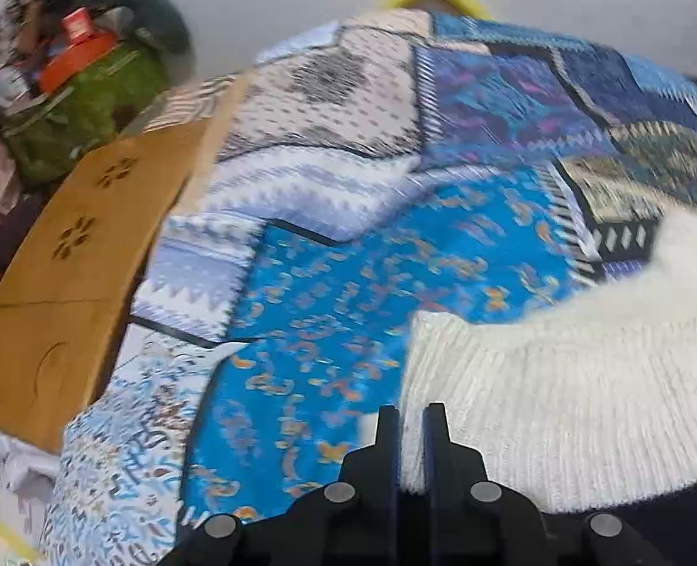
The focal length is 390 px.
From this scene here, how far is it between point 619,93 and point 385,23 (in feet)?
1.147

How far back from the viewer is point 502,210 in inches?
8.81

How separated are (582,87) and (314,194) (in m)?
0.371

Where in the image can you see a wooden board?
(77, 286)

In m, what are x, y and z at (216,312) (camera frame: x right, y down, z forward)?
(-0.102, 0.021, 0.286)

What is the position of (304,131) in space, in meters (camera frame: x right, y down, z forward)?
(-0.051, -0.164, 0.397)

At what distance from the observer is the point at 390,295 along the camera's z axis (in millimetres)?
226

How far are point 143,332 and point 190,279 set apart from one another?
2.23 inches

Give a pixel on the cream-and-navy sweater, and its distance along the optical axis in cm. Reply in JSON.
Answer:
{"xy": [631, 380], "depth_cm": 11.3}

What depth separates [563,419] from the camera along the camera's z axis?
0.113 m

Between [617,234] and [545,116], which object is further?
[545,116]

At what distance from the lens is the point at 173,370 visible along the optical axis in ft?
0.780

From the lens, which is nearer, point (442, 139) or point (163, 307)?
point (163, 307)

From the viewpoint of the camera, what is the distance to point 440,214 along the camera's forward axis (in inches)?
10.23

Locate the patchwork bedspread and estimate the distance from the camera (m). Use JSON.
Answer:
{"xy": [385, 292], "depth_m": 0.236}

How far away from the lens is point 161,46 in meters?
1.093

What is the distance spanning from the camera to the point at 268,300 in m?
0.302

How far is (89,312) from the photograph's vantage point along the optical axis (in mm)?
338

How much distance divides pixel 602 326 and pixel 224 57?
150.7cm

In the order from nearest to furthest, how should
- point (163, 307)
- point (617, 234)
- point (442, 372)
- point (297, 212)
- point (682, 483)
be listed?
point (682, 483)
point (442, 372)
point (617, 234)
point (163, 307)
point (297, 212)
